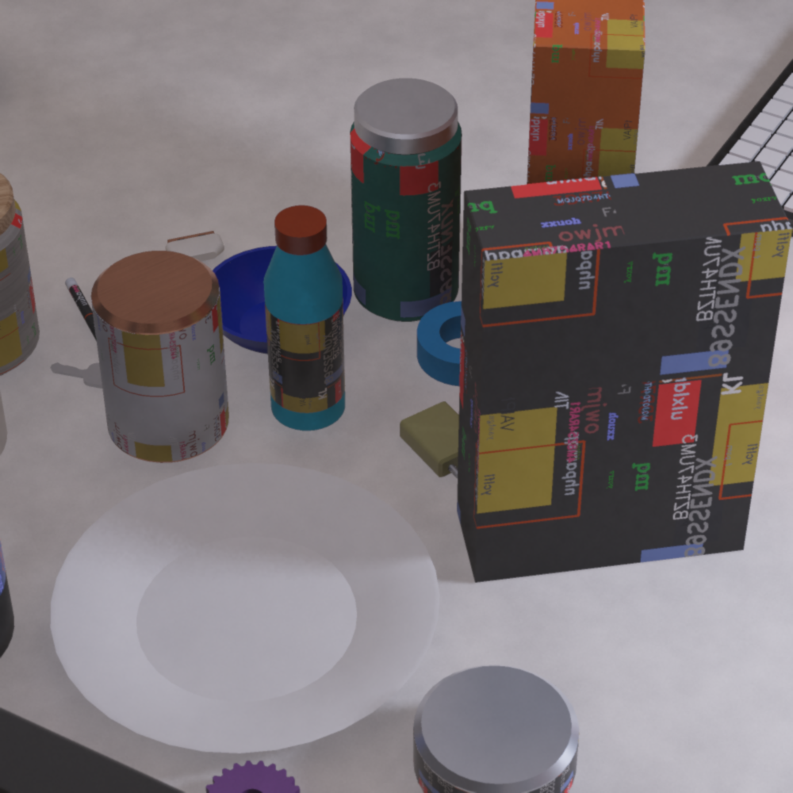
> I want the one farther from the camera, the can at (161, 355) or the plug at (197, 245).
the plug
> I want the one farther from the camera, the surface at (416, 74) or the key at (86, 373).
the surface at (416, 74)
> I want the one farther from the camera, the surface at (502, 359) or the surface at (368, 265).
the surface at (368, 265)
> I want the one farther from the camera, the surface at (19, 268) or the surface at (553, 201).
the surface at (19, 268)
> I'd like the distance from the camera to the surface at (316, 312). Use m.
about 1.27 metres
